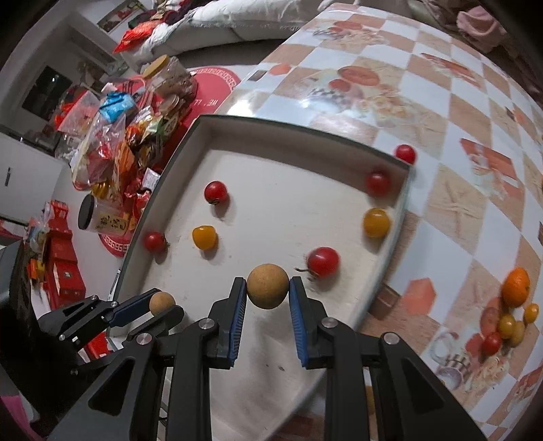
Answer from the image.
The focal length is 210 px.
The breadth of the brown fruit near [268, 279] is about 2.3 centimetres.
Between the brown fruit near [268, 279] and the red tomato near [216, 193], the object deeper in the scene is the red tomato.
